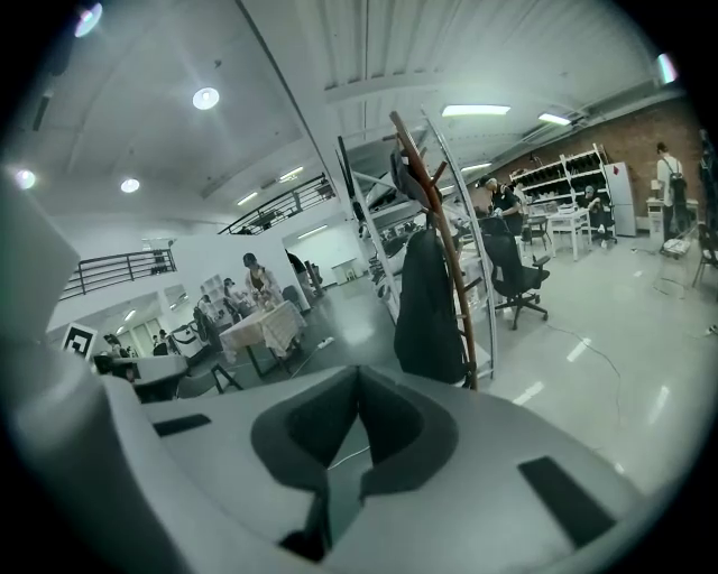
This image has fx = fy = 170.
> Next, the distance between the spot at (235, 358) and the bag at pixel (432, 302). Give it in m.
They're about 2.228 metres apart.
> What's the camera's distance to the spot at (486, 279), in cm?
The camera is 88.8 centimetres from the spot at (486, 279).
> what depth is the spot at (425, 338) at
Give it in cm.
Depth: 47.7 centimetres.
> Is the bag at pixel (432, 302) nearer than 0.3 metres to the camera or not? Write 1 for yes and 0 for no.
0
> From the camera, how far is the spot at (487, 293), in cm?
The camera is 90.9 centimetres from the spot at (487, 293).
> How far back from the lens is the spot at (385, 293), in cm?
It's roughly 105.6 centimetres from the lens.
